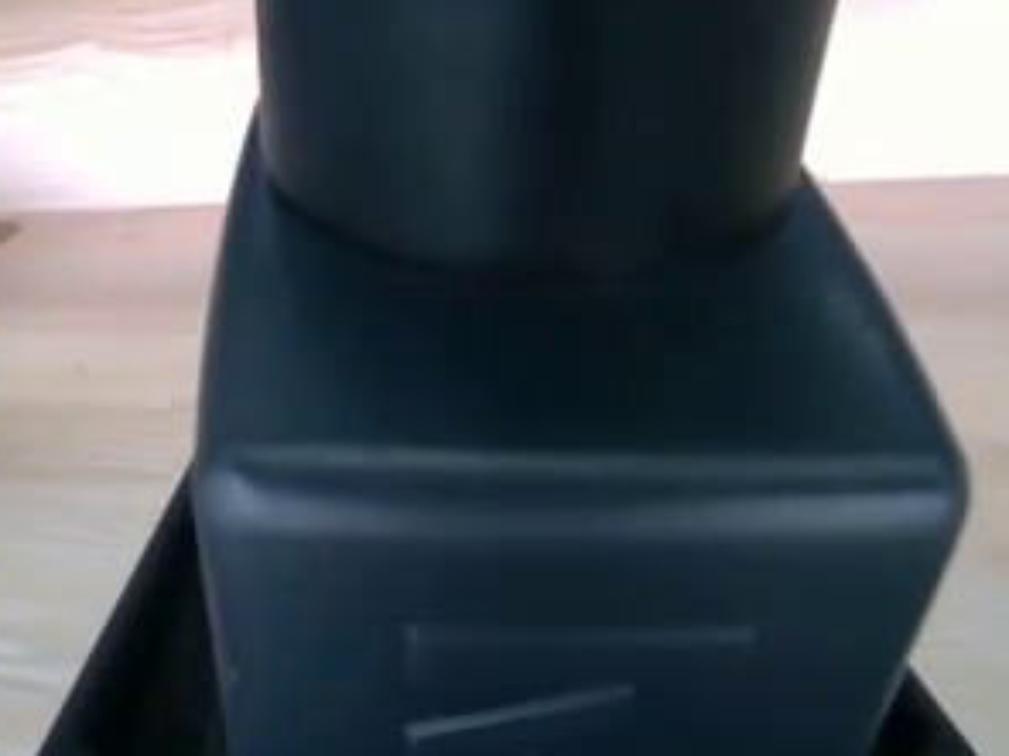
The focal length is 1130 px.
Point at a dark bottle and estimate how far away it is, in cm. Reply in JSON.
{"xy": [583, 473], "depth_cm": 5.3}
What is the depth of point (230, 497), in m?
0.05
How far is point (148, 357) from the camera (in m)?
0.55
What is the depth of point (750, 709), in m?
0.06
